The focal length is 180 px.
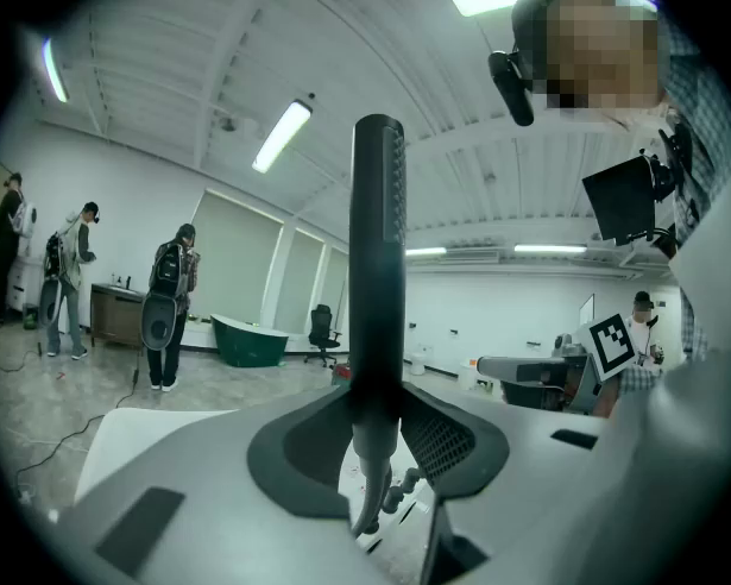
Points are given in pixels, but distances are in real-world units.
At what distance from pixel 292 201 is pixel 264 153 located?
1.592m

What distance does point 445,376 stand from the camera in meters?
3.805

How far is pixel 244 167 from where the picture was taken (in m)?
2.109

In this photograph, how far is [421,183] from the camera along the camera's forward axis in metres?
2.204

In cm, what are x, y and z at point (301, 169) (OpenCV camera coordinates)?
(-93.4, -178.9, 223.7)

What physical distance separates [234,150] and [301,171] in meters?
1.008

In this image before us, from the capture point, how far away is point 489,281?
142.58 inches

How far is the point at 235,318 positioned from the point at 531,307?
5766 millimetres

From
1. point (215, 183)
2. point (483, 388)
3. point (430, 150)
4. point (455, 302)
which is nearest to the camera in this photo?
point (430, 150)

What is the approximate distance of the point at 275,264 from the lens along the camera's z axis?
3.210 m

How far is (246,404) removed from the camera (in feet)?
4.789

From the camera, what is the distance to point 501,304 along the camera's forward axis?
3.378 metres

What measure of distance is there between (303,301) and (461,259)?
355.3cm

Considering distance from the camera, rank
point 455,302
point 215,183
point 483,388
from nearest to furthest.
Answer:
point 215,183 < point 483,388 < point 455,302

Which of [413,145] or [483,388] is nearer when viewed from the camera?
[413,145]

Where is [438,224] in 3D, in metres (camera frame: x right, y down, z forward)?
(1.348, -1.279, 3.094)

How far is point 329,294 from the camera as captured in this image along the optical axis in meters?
4.202

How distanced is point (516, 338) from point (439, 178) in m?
3.451

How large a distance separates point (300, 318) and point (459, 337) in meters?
3.642

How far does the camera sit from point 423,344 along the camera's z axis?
4407 millimetres

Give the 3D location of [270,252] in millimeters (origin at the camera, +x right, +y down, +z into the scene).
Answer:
(-1828, -769, 3188)

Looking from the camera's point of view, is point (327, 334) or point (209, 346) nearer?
point (209, 346)

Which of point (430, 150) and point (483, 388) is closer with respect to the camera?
point (430, 150)
